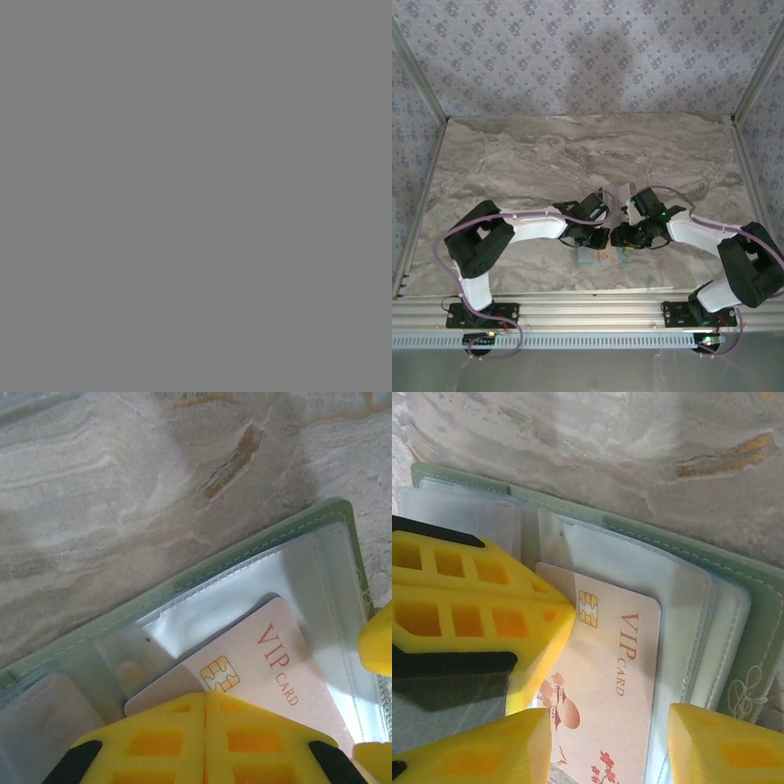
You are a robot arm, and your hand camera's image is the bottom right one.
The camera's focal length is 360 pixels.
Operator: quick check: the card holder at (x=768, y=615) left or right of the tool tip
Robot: I'd say right.
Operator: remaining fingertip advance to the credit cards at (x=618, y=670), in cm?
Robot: About 2.2 centimetres, forward only.
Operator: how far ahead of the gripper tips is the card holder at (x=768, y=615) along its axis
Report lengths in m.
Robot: 0.007 metres more.
